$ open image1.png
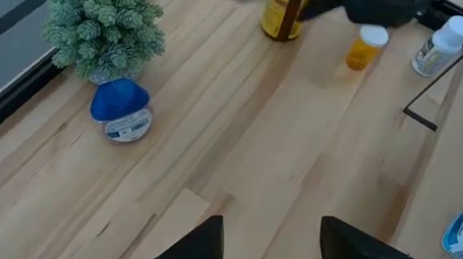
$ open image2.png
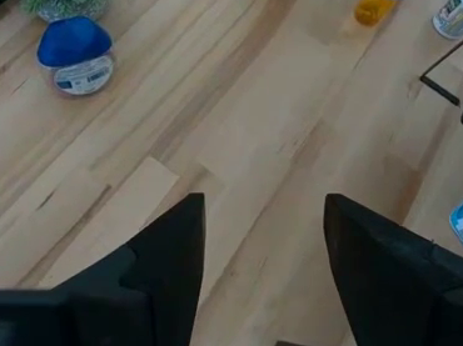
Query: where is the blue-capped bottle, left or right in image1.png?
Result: Left.
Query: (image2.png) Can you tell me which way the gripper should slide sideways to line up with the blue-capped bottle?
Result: Left.
